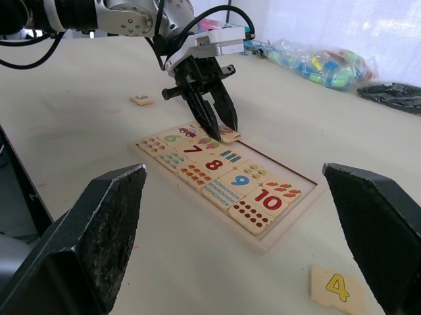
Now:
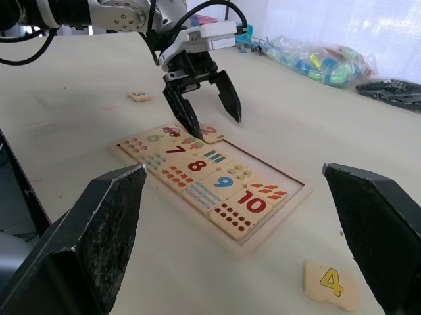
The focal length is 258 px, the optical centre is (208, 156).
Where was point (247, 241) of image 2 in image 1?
[265, 237]
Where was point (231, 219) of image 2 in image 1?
[249, 216]
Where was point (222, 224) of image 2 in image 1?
[240, 220]
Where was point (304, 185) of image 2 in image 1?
[317, 184]
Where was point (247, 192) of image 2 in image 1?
[262, 190]
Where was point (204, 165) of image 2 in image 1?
[220, 164]
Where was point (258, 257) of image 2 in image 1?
[278, 251]
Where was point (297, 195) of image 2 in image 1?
[311, 194]
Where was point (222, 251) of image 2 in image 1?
[244, 245]
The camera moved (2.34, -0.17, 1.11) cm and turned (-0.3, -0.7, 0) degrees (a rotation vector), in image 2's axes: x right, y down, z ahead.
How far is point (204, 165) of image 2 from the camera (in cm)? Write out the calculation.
Match in image 1: (220, 164)
Lens distortion: small
Without the rotation = (220, 164) rotated by (0.3, 0.7, 0) degrees = (223, 163)
Parallax in x = 223 - 204 = 19 px
Pixels from centre = 223 - 208 = 15 px
Depth = (focal length * move right - pixels from centre * move ahead) / parallax = (258 * 2.34 - 15 * 1.11) / 19 = (603.72 - 16.65) / 19 = 587.07 / 19 = 30.9 cm
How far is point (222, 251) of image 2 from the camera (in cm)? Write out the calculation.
Match in image 1: (244, 245)
Lens distortion: small
Without the rotation = (244, 245) rotated by (0.3, 0.7, 0) degrees = (247, 244)
Parallax in x = 247 - 222 = 25 px
Pixels from centre = 247 - 208 = 39 px
Depth = (focal length * move right - pixels from centre * move ahead) / parallax = (258 * 2.34 - 39 * 1.11) / 25 = (603.72 - 43.29) / 25 = 560.43 / 25 = 22.4 cm
